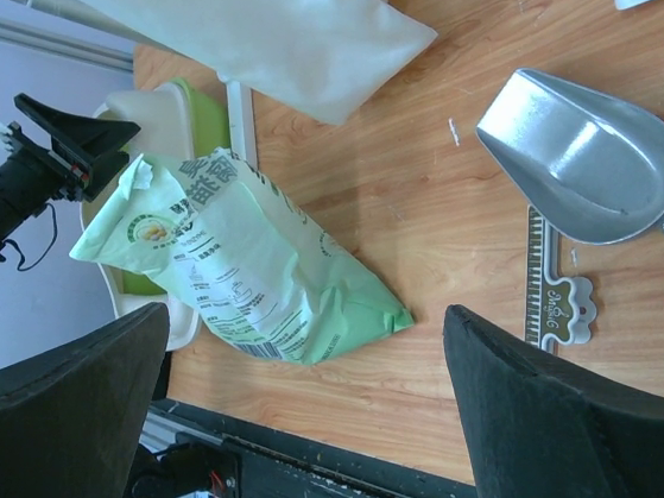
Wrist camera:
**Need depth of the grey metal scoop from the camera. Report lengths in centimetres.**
roughly 30.1 centimetres

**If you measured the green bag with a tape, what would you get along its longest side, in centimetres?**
roughly 26.8 centimetres

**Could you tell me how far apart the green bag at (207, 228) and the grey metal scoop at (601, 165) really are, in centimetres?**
roughly 27.4 centimetres

